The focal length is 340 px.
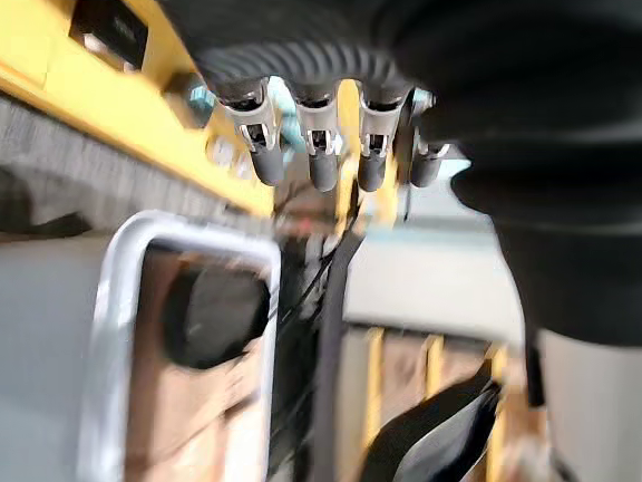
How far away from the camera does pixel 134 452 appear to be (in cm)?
37.2

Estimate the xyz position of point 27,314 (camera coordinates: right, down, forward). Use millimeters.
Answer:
(-321, 80, 392)

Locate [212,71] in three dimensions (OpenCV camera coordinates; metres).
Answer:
(-0.026, -0.040, 0.083)

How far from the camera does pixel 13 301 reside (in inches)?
15.79

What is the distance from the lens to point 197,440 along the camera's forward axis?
45.9cm

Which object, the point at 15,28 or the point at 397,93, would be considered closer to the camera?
the point at 397,93

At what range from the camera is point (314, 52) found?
0.232 feet

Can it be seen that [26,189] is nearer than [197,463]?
No

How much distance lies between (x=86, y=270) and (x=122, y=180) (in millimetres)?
691

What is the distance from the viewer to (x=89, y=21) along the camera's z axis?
0.561 metres

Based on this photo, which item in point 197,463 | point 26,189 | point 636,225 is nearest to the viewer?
point 636,225

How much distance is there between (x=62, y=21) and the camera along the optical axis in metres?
0.549

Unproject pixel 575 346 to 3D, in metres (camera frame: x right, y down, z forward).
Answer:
(0.042, 0.017, 0.052)

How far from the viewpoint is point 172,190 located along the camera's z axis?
1.160m

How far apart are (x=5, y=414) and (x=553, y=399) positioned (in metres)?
0.531

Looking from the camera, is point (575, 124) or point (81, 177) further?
point (81, 177)

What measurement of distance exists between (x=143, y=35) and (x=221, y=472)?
76.5 cm

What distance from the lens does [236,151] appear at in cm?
106.4

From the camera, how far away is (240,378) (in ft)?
1.815

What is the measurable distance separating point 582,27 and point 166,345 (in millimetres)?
428

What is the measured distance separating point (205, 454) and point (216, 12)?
556 millimetres

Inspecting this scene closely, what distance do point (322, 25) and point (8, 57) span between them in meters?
0.633

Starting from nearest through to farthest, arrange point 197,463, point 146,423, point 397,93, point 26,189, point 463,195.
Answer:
1. point 463,195
2. point 397,93
3. point 146,423
4. point 197,463
5. point 26,189
